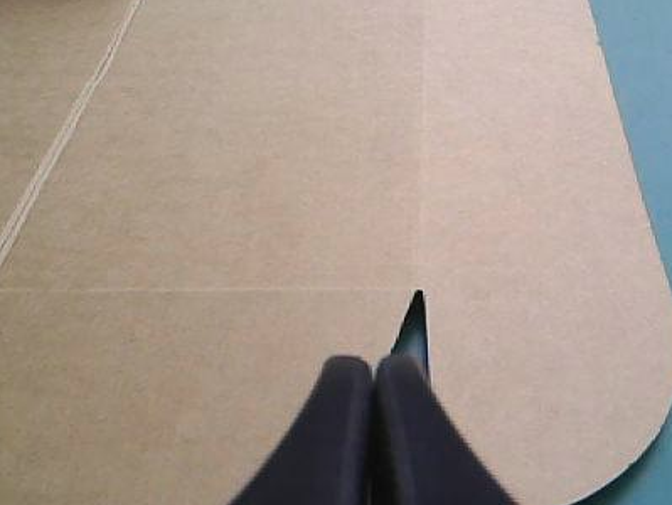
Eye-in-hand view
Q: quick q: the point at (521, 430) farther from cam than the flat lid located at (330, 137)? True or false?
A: false
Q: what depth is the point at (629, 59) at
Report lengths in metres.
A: approximately 0.457 metres
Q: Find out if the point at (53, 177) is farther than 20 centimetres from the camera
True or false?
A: true
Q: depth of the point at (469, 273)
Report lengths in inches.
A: approximately 13.7 inches
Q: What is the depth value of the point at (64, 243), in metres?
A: approximately 0.368 metres
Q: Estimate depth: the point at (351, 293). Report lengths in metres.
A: approximately 0.341 metres
